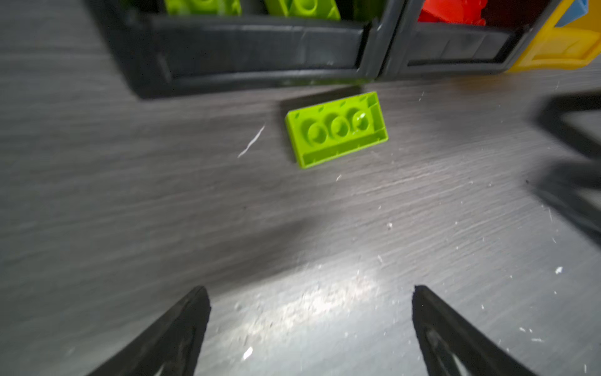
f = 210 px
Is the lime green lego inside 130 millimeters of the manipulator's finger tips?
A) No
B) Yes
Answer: B
